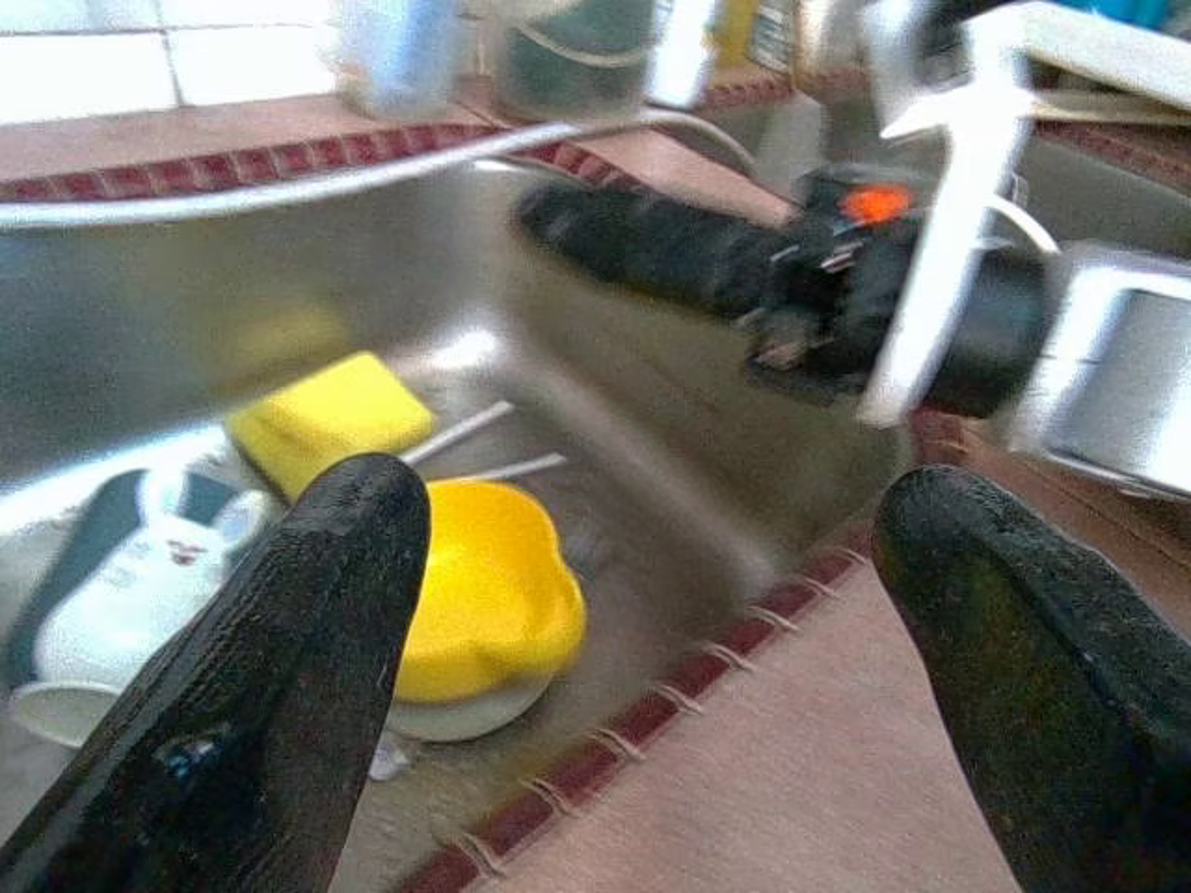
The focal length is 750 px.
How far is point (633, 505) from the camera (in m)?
0.438
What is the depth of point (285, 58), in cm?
41.3
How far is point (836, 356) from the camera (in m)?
0.196
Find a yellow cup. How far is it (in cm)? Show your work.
Pixel: (473, 594)
Edges: (484, 693), (517, 489)
Size in pixels = √((517 - 484)² + (693 - 489)²) = 207 px
Physical size ≈ 9.2 cm
Distance from the camera = focal length × physical size / size in pixels = 750 × 9.2 / 207 = 33.3 cm
